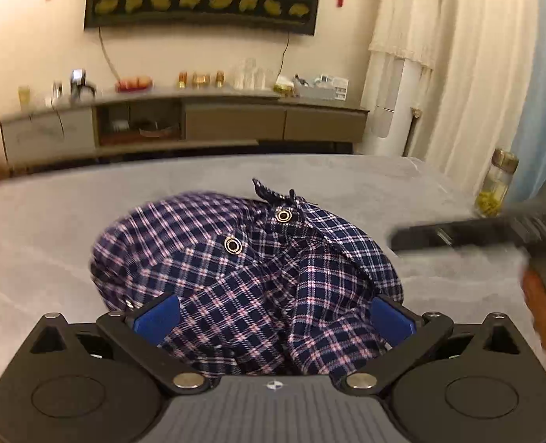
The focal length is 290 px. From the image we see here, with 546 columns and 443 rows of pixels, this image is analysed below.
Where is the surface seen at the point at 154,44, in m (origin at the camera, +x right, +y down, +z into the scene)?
(-0.749, -1.124, 1.525)

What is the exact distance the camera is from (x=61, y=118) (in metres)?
1.250

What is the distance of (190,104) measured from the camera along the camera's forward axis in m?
1.529

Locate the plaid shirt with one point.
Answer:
(239, 265)

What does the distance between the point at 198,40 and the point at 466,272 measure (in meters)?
1.915

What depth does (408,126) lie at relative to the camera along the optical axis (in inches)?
80.33

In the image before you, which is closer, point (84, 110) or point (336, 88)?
point (84, 110)

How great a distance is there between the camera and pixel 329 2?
5.608ft

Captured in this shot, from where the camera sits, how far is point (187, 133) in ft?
5.267

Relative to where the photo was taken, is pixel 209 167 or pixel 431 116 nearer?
pixel 209 167

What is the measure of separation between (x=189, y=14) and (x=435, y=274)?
184.5 cm

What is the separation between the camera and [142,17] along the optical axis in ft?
4.342

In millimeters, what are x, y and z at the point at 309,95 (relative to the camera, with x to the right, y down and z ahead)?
(258, -897, 1971)

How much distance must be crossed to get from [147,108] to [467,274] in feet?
5.922

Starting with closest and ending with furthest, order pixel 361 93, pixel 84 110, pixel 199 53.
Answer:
pixel 84 110, pixel 199 53, pixel 361 93

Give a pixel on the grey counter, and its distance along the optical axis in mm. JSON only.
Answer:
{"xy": [42, 238], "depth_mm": 345}

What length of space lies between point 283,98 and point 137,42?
103.7 centimetres

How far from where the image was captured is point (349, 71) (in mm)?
2103

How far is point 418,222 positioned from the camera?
1.706 feet
